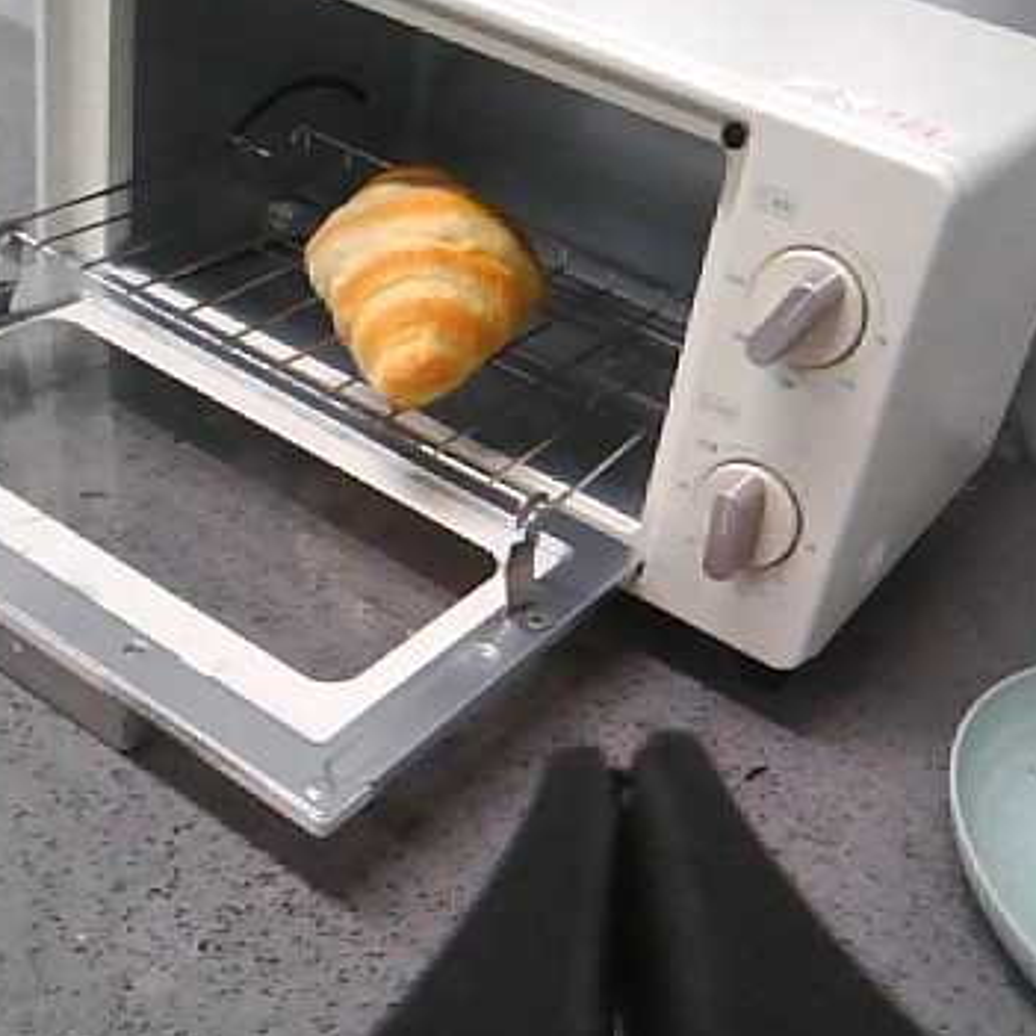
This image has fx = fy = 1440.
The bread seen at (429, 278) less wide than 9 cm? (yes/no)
yes
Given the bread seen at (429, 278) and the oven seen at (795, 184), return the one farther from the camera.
the bread
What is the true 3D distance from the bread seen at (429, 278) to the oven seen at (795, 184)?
0.139 m
